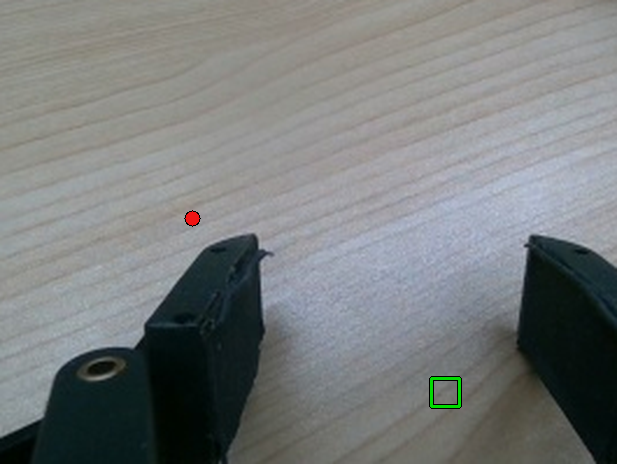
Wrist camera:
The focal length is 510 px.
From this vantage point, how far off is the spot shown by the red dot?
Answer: ~128 millimetres
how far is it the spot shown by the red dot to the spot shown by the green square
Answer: ~73 millimetres
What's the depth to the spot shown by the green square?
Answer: ~101 millimetres
